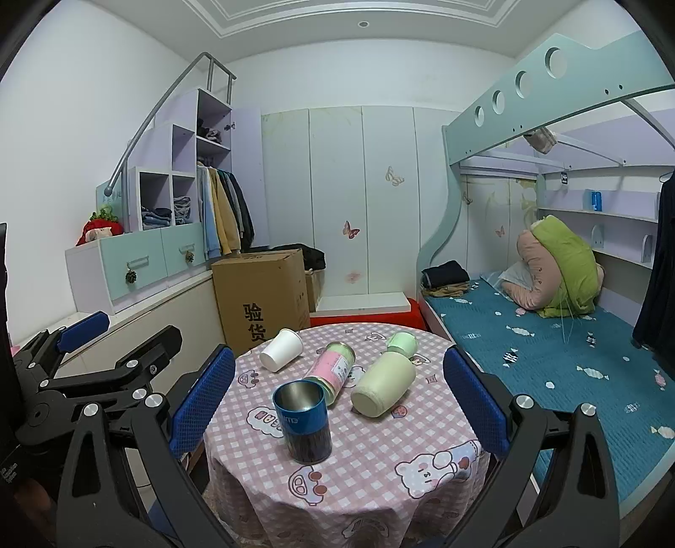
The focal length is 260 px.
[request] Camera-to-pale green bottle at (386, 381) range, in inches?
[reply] about 14.7 inches
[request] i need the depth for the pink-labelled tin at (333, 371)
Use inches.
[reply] about 16.7 inches
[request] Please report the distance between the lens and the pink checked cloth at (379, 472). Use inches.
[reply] about 10.4 inches
